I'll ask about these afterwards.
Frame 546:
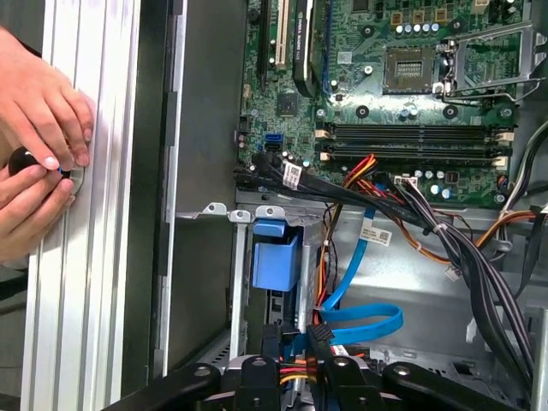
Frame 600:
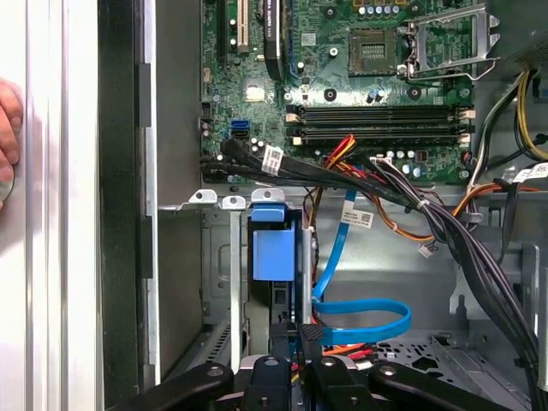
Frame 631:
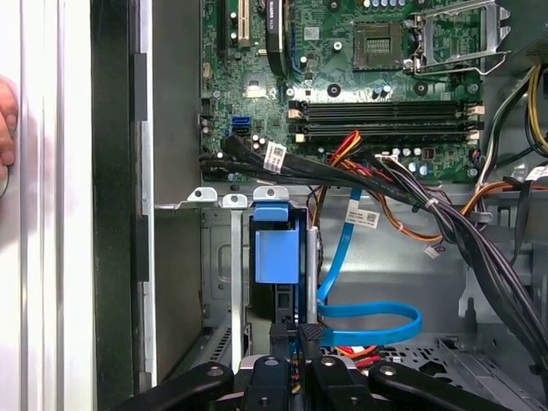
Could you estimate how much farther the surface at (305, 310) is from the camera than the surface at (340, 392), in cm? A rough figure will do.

9 cm

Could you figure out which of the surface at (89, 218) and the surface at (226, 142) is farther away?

The surface at (89, 218)

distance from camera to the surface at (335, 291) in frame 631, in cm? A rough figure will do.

32 cm

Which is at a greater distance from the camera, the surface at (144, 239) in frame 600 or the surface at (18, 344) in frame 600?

The surface at (18, 344) in frame 600

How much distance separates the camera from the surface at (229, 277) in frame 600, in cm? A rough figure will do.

34 cm

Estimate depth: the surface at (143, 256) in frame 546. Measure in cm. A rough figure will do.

20 cm

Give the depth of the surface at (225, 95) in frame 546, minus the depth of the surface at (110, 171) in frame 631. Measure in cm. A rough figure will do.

14 cm

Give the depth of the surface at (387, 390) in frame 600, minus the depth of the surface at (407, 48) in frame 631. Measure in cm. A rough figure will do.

-19 cm

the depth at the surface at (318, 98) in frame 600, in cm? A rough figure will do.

31 cm

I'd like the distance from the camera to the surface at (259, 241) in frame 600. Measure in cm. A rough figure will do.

18 cm

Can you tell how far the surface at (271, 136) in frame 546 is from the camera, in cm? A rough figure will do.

33 cm

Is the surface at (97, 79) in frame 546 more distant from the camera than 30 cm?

Yes

